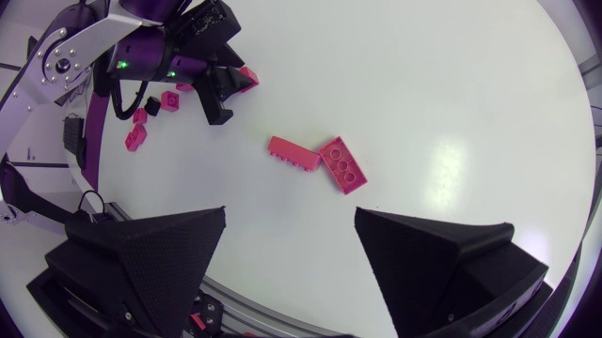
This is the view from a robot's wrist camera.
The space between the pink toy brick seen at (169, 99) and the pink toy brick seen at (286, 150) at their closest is 21.3 centimeters.
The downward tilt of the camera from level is 75 deg.
